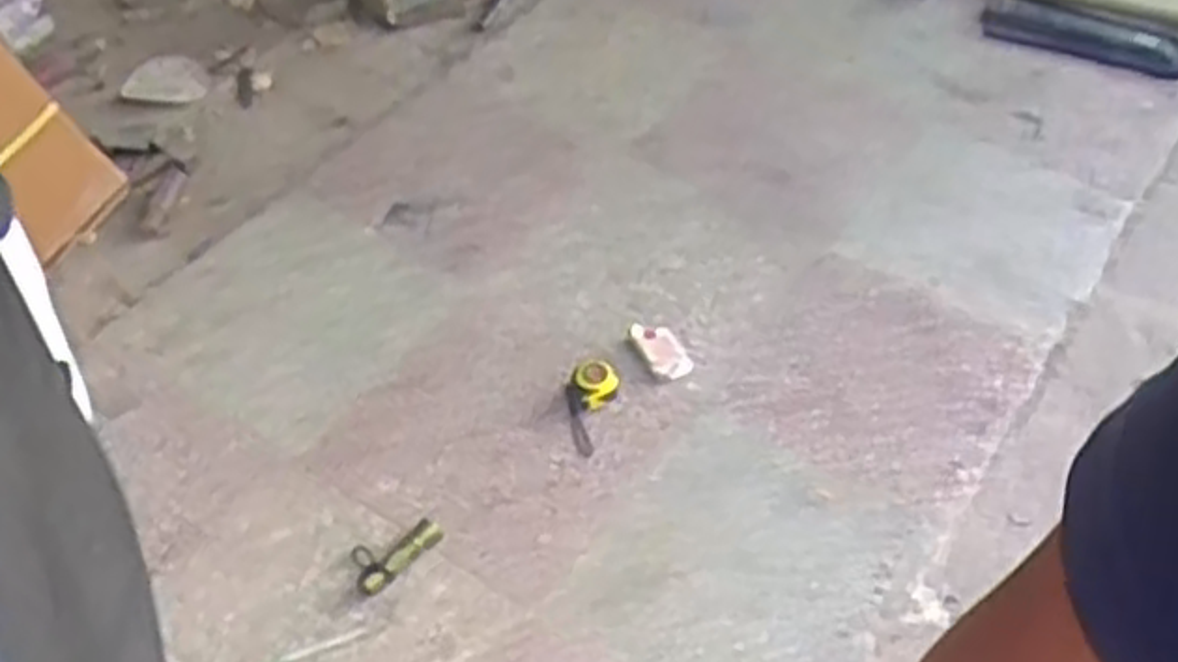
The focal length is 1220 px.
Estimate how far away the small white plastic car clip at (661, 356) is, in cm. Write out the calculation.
Edge pixels: (638, 323), (675, 381)
True size ≈ 10.0 cm
Size in pixels = √((675 − 638)² + (381 − 323)²) = 69 px
Distance = focal length × true size ÷ size in pixels = 1220 × 10.0 ÷ 69 = 176.8 cm
